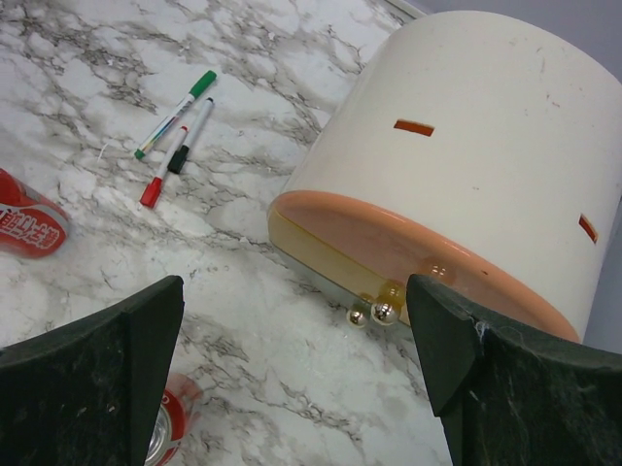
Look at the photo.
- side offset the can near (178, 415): left 94 mm
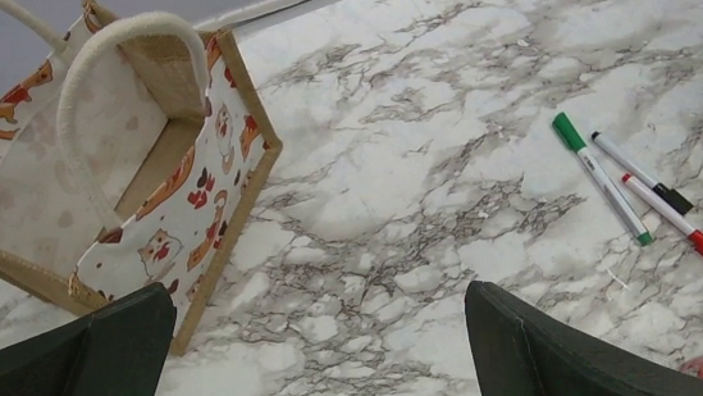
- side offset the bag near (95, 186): left 132 mm
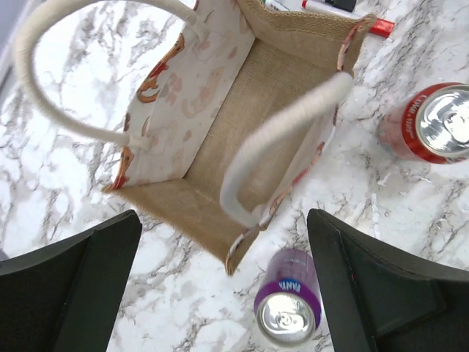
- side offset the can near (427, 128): right 155 mm
